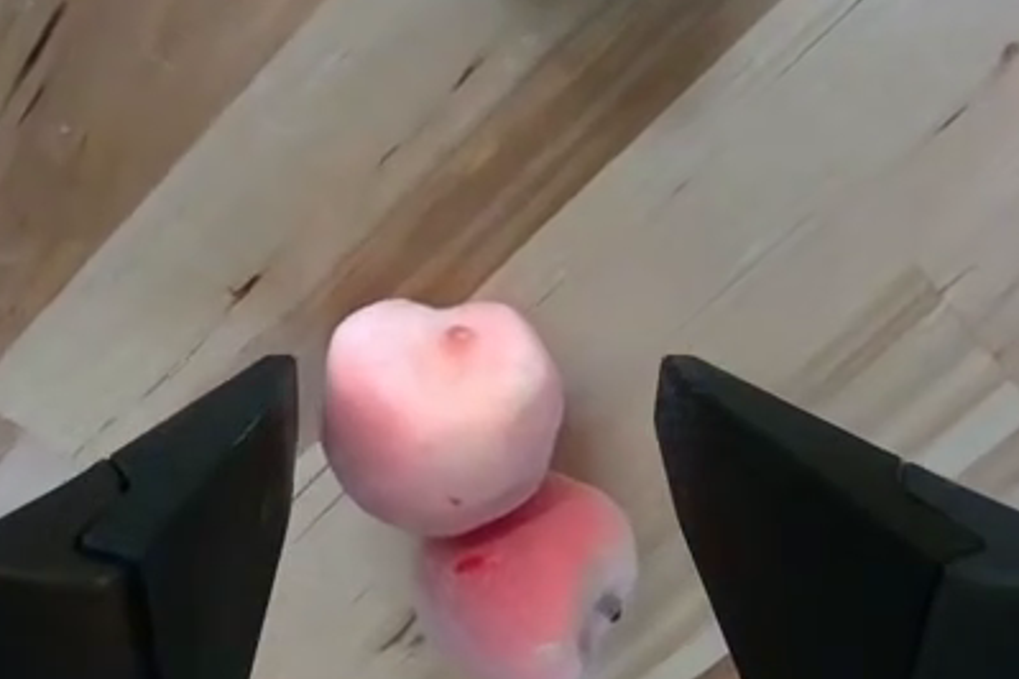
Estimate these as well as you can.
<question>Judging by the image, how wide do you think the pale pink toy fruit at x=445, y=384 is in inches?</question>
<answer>Width-wise, the pale pink toy fruit at x=445, y=384 comes in at 1.2 inches.</answer>
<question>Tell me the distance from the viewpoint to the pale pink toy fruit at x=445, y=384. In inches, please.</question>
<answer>The range from the camera to the pale pink toy fruit at x=445, y=384 is 4.0 inches.</answer>
